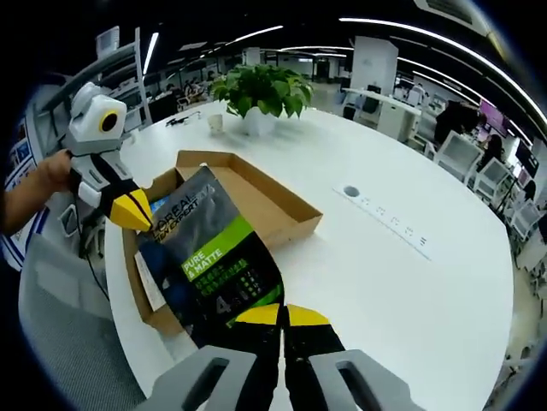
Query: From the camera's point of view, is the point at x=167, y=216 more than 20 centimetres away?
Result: No.
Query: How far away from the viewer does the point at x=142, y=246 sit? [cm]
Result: 14.3 centimetres.
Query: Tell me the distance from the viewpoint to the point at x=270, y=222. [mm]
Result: 309 millimetres.
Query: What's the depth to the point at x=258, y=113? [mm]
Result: 569 millimetres.
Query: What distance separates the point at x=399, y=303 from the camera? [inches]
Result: 9.1 inches.
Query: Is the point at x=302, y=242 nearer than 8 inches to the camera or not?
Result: No.
